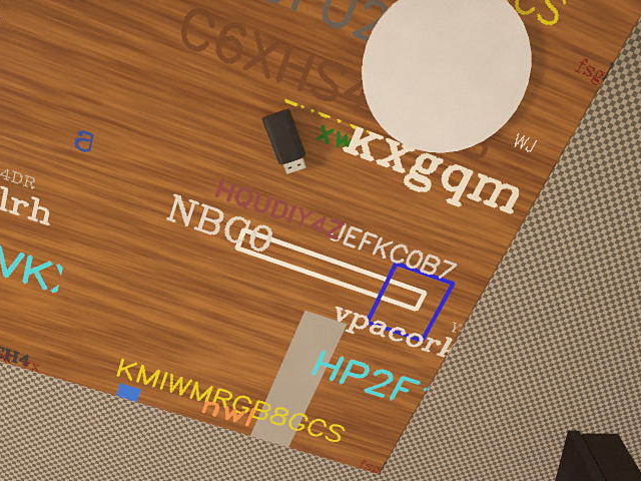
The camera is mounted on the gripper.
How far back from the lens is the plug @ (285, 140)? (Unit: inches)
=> 13.6 in or so.
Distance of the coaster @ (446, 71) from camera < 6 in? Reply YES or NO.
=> NO.
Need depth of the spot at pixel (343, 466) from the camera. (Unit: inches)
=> That's 53.2 in.
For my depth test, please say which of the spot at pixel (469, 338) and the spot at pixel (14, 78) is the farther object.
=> the spot at pixel (469, 338)
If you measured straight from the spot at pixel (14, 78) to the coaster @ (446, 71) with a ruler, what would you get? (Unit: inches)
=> About 9.3 in apart.
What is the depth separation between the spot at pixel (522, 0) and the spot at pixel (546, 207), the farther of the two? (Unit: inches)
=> It's 30.4 in farther away.
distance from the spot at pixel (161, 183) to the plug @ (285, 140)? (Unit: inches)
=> 3.2 in or so.
